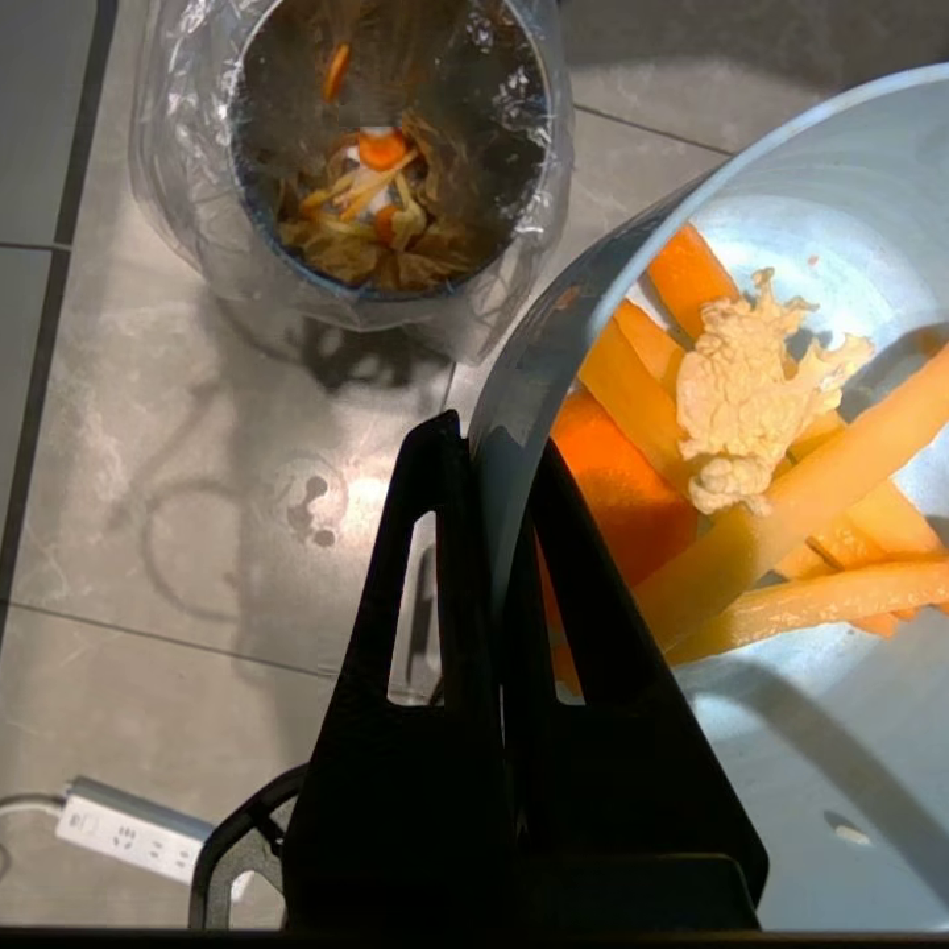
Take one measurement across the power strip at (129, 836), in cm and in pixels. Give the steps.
Physical span ~ 6.6 cm
Edge pixels: (121, 860), (143, 799)
Span in pixels = sqrt((143 - 121)**2 + (860 - 799)**2) = 65 px
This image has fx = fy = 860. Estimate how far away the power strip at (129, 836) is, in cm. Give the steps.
Depth = focal length * physical span / span in pixels = 860 * 6.6 / 65 = 87.3 cm
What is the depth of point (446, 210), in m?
0.629
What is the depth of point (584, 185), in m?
0.781
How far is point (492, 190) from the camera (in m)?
0.520
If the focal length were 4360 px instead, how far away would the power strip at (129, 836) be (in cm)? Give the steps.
Depth = focal length * physical span / span in pixels = 4360 * 6.6 / 65 = 442.7 cm
